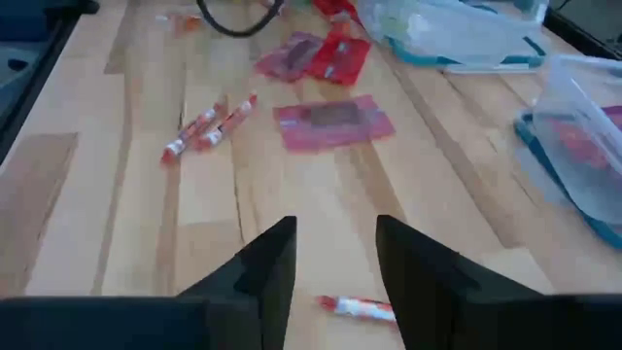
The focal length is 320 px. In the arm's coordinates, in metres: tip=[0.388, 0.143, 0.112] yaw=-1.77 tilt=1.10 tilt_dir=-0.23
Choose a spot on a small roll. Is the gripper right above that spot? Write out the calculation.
Small roll: pixel (355, 308)
Spot straight below the gripper: (315, 332)
Error right in the picture: about 0.025 m
Error up in the picture: about 0.013 m
Picture right, in the arm's axes = (cos(yaw), sin(yaw)) = (cos(-1.77), sin(-1.77)) = (-0.198, -0.980)
Picture up, in the arm's axes = (-sin(yaw), cos(yaw)) = (0.980, -0.198)
Move = error right * picture right + error up * picture up = 0.025 * (-0.198, -0.980) + 0.013 * (0.980, -0.198) = (0.008, -0.027) m
New position = tip + move = (0.388, 0.143) + (0.008, -0.027) = (0.396, 0.116) m
Distance to move = sqrt(0.008^2 + (-0.027)^2) = 0.028 m
Lined up (within 0.02 m)? 0.028 >= 0.02, so no
